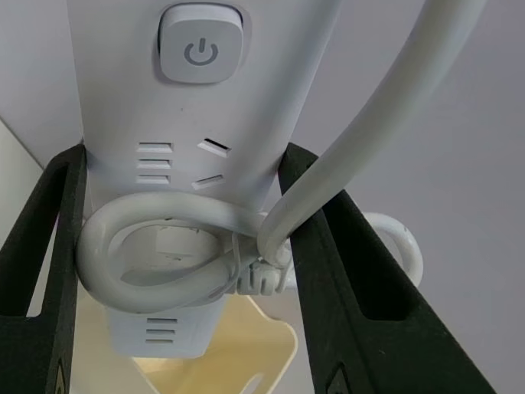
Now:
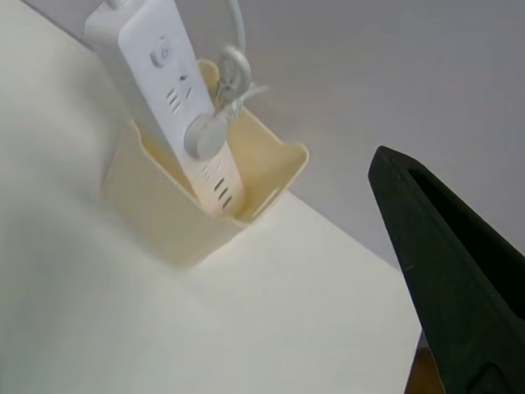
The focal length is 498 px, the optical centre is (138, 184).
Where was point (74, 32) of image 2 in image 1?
[15, 134]
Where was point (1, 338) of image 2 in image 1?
out of view
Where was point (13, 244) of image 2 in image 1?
out of view
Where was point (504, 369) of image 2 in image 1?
on the gripper
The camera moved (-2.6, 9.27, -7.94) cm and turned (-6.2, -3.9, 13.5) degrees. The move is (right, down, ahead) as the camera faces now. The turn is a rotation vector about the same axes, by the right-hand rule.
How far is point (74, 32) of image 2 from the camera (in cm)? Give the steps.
In image 1: (15, 134)
Lens distortion: small
Corrected for the turn = (15, 134) rotated by (6.2, 3.9, -13.5) degrees = (34, 107)
Disparity in y = 107 - 32 = 75 px
Pixels from centre = 107 - 184 = -77 px
Depth = (focal length * move down - pixels from centre * move ahead) / disparity = (498 * 9.27 - (-77) * (-7.94)) / 75 = (4616.46 - 611.38) / 75 = 4005.08 / 75 = 53.4 cm
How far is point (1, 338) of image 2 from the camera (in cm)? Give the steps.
In image 1: out of view, so can't triangulate
Depth by eye ≈ 39.0 cm
